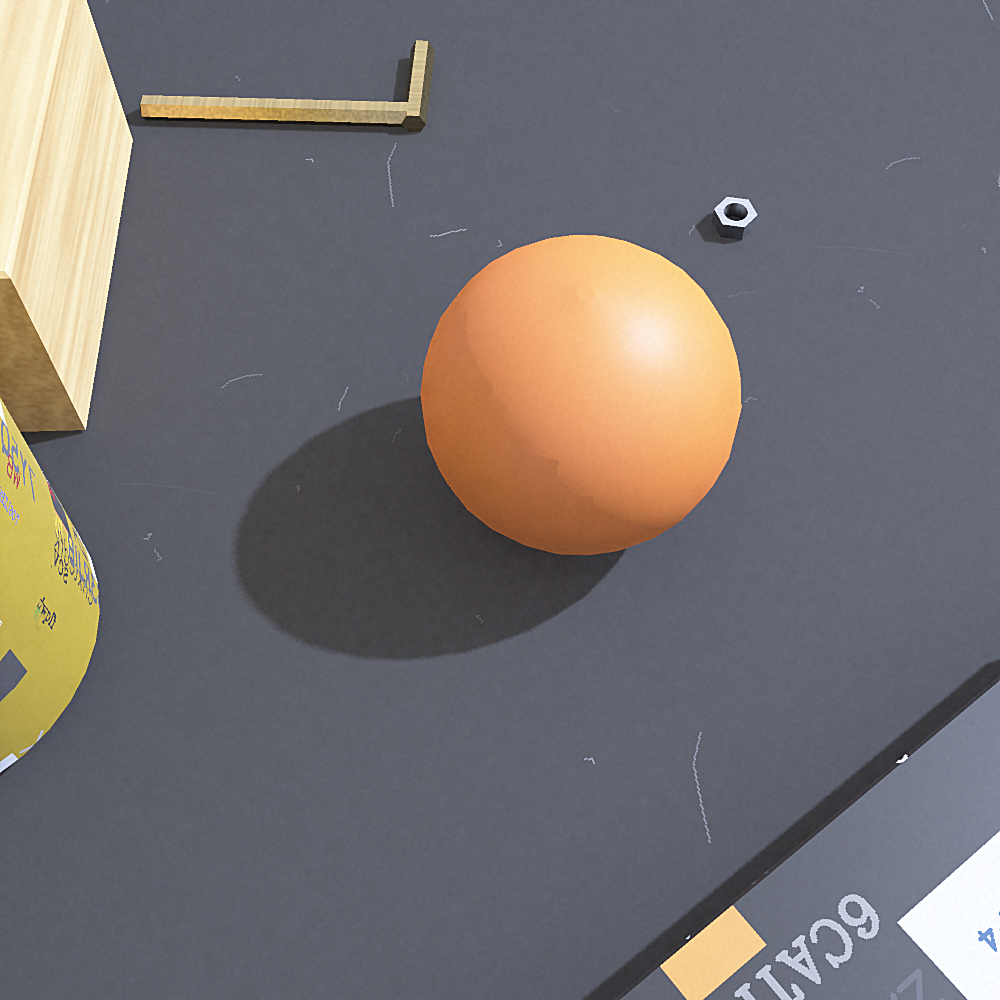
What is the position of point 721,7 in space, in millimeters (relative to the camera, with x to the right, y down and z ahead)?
(65, -144, 397)

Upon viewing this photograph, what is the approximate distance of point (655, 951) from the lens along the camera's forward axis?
0.259 metres

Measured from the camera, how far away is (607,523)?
0.871ft

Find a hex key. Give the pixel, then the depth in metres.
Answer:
(307,109), 0.370 metres

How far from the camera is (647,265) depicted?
26.6cm

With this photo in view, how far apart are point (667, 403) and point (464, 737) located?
8.2 centimetres

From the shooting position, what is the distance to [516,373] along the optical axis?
25.5cm

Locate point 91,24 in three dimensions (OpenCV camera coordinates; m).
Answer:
(-0.101, -0.118, 0.336)

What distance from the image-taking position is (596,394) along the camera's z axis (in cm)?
25.2

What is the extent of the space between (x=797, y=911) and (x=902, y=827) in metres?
0.025

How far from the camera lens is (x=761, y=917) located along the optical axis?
23.7 cm

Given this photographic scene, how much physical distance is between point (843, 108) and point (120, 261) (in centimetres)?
20.0

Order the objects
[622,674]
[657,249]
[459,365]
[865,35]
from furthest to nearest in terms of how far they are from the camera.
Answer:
[865,35] → [657,249] → [622,674] → [459,365]

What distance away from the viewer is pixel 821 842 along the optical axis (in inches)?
9.60

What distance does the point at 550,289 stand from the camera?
259mm

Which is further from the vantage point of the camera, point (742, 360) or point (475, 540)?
point (742, 360)

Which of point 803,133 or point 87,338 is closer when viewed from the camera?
point 87,338

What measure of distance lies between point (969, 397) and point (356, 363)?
0.148m
